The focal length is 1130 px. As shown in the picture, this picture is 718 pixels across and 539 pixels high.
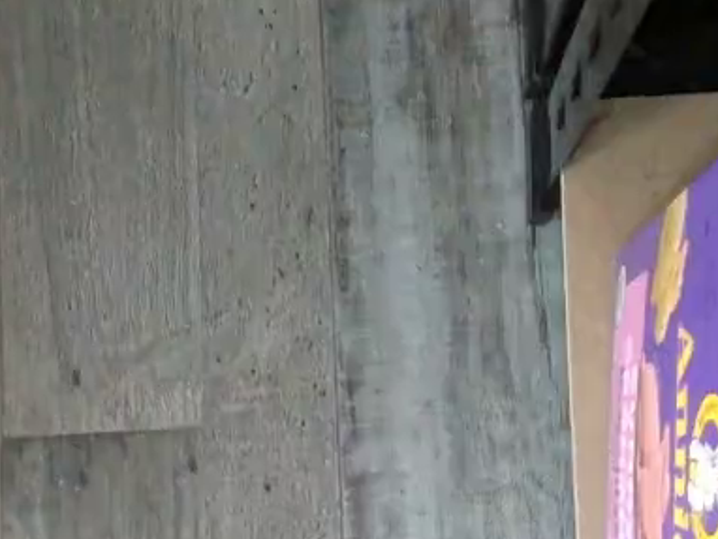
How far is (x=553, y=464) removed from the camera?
46.9 cm

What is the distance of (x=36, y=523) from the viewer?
47.3cm

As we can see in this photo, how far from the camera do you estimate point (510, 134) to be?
1.609ft

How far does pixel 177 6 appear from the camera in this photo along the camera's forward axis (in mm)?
503

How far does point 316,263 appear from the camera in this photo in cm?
48.4

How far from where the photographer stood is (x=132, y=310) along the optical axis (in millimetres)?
484

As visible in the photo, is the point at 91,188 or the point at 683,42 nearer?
the point at 683,42

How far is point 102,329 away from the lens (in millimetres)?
484

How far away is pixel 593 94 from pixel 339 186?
0.583 ft

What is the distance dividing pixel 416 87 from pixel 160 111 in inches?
4.37

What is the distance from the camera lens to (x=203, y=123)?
495 mm

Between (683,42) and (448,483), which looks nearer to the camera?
(683,42)

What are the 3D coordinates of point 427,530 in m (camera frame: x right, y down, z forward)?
(0.029, 0.109, 0.466)

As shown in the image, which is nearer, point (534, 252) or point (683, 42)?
point (683, 42)

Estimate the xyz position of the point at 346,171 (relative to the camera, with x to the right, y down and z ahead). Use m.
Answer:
(-0.005, -0.042, 0.490)

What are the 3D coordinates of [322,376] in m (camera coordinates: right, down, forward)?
(-0.016, 0.045, 0.477)

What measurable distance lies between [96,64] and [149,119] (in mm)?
33

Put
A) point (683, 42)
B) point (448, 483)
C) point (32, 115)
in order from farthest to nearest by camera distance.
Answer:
1. point (32, 115)
2. point (448, 483)
3. point (683, 42)

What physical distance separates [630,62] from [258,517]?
0.23 metres

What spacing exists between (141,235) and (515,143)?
16.5cm

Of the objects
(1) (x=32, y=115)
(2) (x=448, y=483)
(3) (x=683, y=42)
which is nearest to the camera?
(3) (x=683, y=42)

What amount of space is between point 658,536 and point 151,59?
0.32m

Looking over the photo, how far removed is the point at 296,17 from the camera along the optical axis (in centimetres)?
50.1
